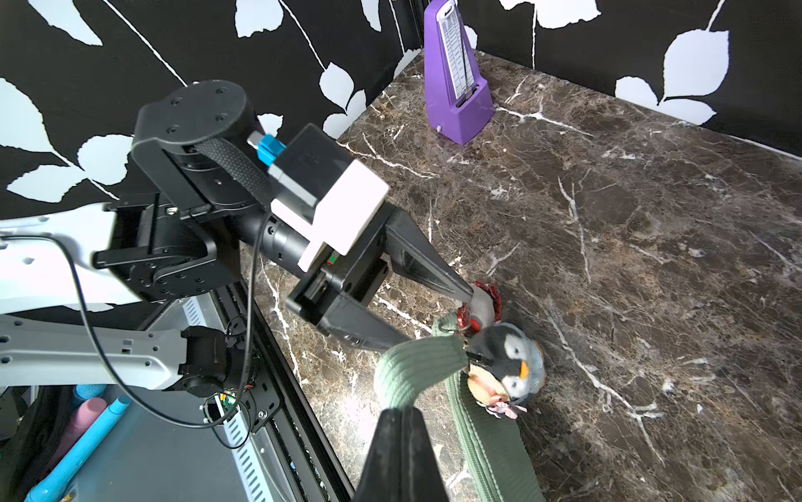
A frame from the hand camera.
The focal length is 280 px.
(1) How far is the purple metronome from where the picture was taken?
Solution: 49.6 centimeters.
